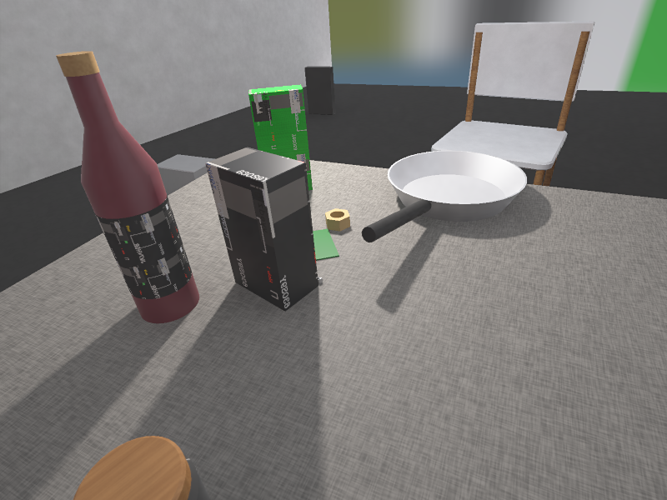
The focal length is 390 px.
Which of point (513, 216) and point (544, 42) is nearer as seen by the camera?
point (513, 216)

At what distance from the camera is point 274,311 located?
49.9 centimetres

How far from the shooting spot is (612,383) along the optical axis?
0.382 metres

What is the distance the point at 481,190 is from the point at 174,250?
0.552 m

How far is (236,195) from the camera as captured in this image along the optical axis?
1.457 feet

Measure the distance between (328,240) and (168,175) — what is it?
65.75 inches

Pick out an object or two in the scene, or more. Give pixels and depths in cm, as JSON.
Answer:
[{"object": "box", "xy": [266, 223], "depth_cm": 43.1}, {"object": "pan", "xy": [449, 186], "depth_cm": 76.2}, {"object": "nut", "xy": [338, 222], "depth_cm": 64.5}]

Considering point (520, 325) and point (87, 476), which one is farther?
point (520, 325)

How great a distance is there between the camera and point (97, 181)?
39.0cm

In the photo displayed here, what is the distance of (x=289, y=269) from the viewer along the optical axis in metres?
0.476

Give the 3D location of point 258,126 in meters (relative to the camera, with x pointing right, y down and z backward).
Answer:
(-0.136, -0.223, -0.710)

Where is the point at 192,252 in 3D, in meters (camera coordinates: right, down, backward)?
(-0.225, 0.005, -0.626)

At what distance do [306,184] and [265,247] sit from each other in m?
0.086

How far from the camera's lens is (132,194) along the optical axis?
1.322ft

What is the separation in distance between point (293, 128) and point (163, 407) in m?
0.513

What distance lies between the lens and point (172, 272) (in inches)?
18.39

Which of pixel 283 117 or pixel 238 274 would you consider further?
pixel 283 117

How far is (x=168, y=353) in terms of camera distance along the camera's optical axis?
0.450 meters
